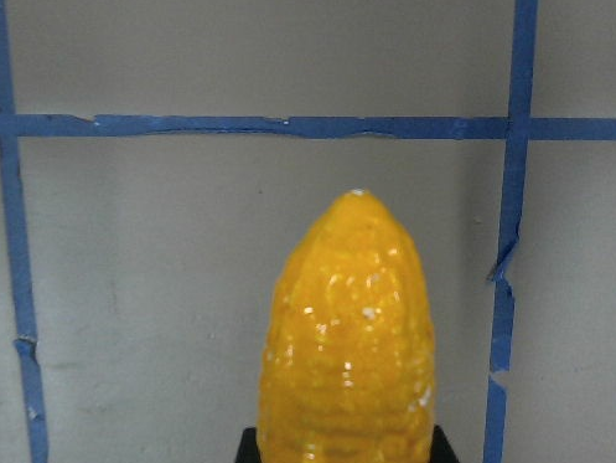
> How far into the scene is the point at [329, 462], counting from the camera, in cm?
13.1 cm.
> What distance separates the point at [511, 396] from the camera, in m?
0.291 m.
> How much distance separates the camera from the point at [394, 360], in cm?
14.0 cm.
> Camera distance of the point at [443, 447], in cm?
14.0 cm.
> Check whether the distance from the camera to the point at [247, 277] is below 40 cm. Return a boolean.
True
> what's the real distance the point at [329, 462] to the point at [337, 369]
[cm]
2.1 cm.
